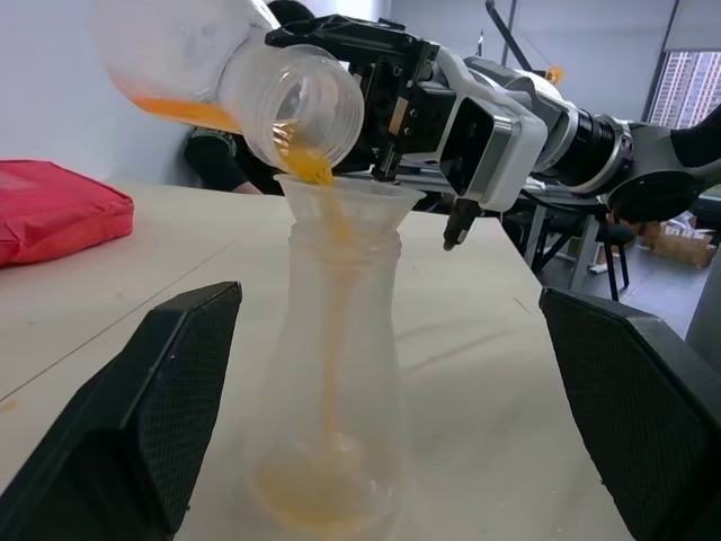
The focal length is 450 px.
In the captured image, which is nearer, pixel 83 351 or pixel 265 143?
pixel 265 143

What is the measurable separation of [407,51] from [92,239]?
0.476m

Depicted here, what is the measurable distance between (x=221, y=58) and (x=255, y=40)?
0.017 m

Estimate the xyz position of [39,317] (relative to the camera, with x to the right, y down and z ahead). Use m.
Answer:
(-0.265, 0.037, 0.367)

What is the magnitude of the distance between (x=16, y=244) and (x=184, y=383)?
1.638ft

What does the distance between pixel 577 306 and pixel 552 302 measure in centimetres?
1.0

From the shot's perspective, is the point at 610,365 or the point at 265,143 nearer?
the point at 610,365

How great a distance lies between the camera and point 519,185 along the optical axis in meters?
0.198

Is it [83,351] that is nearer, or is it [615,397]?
[615,397]

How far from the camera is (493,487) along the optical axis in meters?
0.232

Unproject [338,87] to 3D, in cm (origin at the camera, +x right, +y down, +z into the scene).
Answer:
(-0.9, -7.7, 18.4)

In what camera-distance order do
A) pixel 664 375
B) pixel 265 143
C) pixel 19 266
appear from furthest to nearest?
pixel 19 266 → pixel 265 143 → pixel 664 375

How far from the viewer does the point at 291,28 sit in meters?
0.190

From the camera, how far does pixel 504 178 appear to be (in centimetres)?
19.4

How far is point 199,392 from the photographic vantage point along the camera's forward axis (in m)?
0.075

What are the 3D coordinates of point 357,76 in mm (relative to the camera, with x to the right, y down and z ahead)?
(-1, -94, 212)

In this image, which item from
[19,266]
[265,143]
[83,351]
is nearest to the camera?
[265,143]

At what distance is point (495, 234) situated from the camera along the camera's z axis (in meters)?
0.740

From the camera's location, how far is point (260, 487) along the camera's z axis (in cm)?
21.9

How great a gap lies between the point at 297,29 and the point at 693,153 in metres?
0.298

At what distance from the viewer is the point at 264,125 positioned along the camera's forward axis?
177mm

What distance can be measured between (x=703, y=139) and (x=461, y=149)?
0.225m

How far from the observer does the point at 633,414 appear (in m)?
0.069
